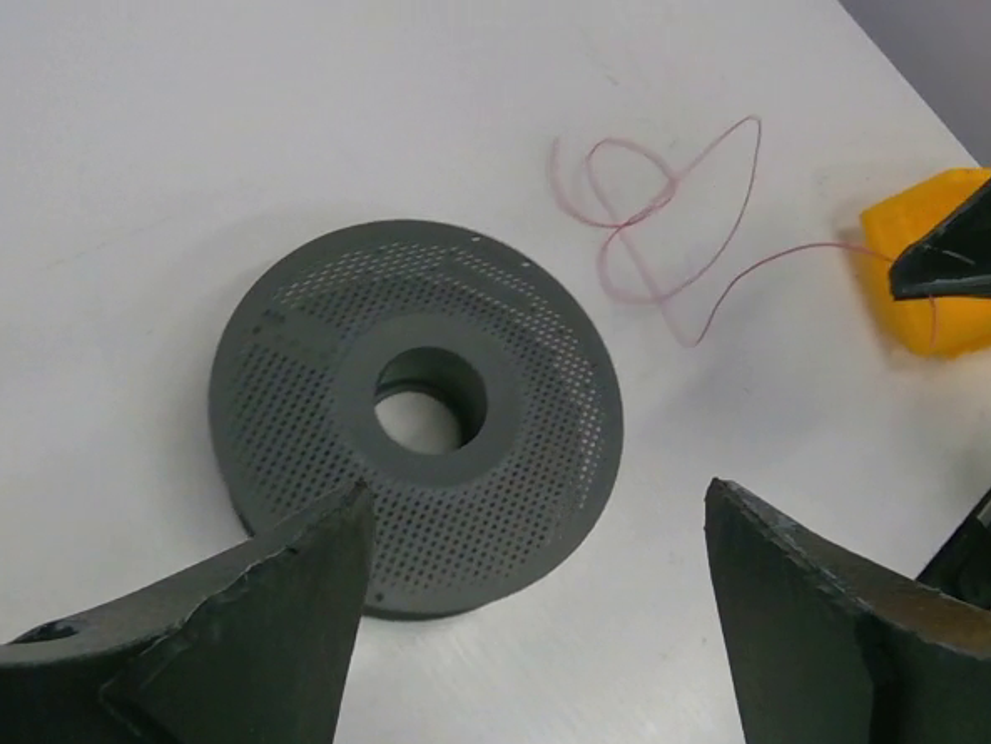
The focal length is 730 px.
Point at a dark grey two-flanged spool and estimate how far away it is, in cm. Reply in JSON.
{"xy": [415, 291], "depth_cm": 36.6}
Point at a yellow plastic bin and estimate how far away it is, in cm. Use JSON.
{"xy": [941, 326], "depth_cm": 51.2}
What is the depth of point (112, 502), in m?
0.36
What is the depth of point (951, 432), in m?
0.54
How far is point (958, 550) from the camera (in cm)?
50.3
